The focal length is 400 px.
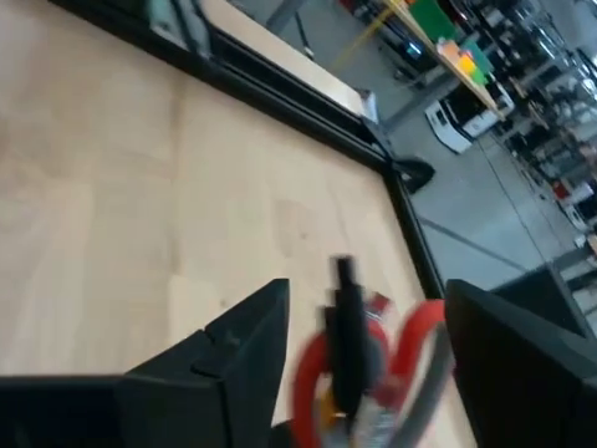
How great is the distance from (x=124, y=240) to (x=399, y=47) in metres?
4.38

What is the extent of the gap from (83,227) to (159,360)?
19.4 centimetres

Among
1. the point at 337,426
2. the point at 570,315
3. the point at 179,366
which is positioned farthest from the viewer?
the point at 570,315

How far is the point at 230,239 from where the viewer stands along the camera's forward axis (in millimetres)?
299

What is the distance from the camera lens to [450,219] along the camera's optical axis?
3.04 metres

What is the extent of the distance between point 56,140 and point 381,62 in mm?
3878

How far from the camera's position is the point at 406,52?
13.186ft

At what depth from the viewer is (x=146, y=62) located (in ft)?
1.11

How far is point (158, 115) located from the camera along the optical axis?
31.8cm

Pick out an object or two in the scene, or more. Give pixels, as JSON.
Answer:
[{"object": "red scissors handle", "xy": [418, 326]}]

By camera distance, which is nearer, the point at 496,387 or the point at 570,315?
the point at 496,387

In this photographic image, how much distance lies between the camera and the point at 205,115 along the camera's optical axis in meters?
0.36

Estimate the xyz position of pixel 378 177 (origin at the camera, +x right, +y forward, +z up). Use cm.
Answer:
(10.8, 53.2, 6.2)

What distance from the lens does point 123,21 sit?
0.33 metres

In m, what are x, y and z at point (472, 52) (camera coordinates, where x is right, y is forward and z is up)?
(1.144, 2.566, 1.127)

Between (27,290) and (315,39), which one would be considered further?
(315,39)

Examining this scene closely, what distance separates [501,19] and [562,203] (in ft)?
6.64

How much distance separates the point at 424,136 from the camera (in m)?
3.70
